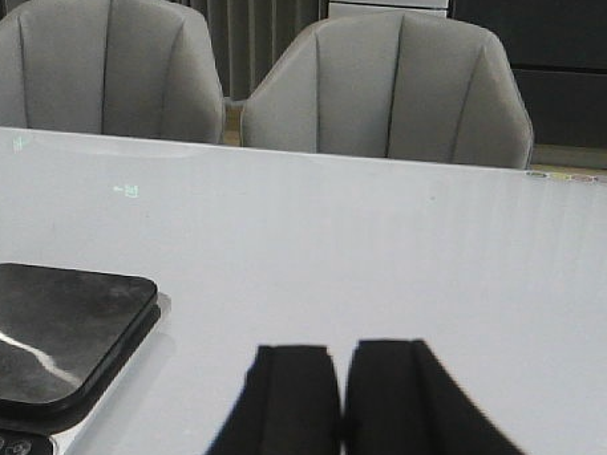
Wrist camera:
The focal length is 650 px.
How far away from the viewer does point column 11, row 166 sit?
a: 28.4 centimetres
b: 80.0 centimetres
c: 47.7 centimetres
d: 134.2 centimetres
-> b
distance camera point column 283, row 165
a: 49.9 centimetres
b: 83.7 centimetres
c: 140.3 centimetres
d: 235.3 centimetres
-> b
Compare the depth of point column 109, row 104 and point column 49, row 323; which is closer to the camera?
a: point column 49, row 323
b: point column 109, row 104
-> a
If I'm looking through this camera, how far away is point column 595, row 210?
a: 247.6 centimetres
b: 133.9 centimetres
c: 72.4 centimetres
-> c
Tell me how far into the scene point column 263, row 388 sits, measured from the camera.
a: 6.1 centimetres
b: 10.5 centimetres
-> b
